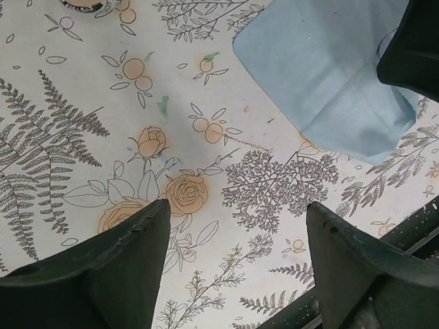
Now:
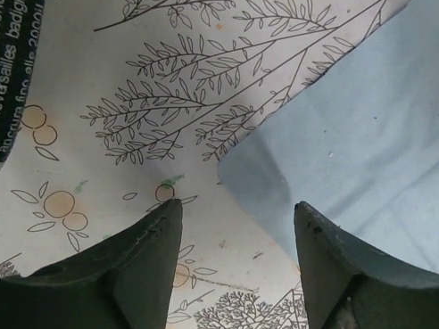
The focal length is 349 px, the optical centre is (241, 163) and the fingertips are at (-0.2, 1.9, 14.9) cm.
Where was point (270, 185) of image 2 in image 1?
[269, 60]
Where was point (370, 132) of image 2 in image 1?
[333, 23]
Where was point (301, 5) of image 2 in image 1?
out of view
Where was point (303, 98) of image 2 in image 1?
out of view
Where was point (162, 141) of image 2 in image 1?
[205, 26]
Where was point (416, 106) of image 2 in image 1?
[362, 5]
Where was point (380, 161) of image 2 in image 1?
[343, 44]
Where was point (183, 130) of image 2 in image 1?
[219, 19]
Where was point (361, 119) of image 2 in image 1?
[327, 13]
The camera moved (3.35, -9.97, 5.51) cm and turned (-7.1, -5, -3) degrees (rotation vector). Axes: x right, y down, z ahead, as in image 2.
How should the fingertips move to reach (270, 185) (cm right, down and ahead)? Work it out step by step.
Match in image 1: (269, 60)
Lens distortion: small
Without the rotation = (269, 60) rotated by (7.1, 5, 3) degrees = (309, 12)
Parallax in y = 12 - 185 = -173 px
Pixels from centre = 12 - 163 = -151 px
Depth = (focal length × move down - pixels from centre × move ahead) / parallax = (349 × (-9.97) - (-151) × 5.51) / (-173) = (-3479.53 - (-832.01)) / (-173) = -2647.52 / (-173) = 15.3 cm
Right of the camera = (x - centre x) × depth / focal length = (270 - 241) × 15.3 / 349 = 1.3 cm
Down from the camera = (y - centre y) × depth / focal length = (185 - 163) × 15.3 / 349 = 1.0 cm
From the fingertips = (right, down, depth) - fingertips = (1.3, 1.0, 15.3) - (-0.2, 1.9, 14.9) = (1.5, -0.9, 0.4) cm
Between the fingers? maybe
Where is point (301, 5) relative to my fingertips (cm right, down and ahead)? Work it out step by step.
Match in image 1: out of view, so can't triangulate
Depth by eye ≈ 13.8 cm
Right of the camera = (x - centre x) × depth / focal length = (301 - 241) × 13.8 / 349 = 2.4 cm
Down from the camera = (y - centre y) × depth / focal length = (5 - 163) × 13.8 / 349 = -6.2 cm
From the fingertips = (right, down, depth) - fingertips = (2.4, -6.2, 13.8) - (-0.2, 1.9, 14.9) = (2.6, -8.1, -1.1) cm
Between the fingers? no
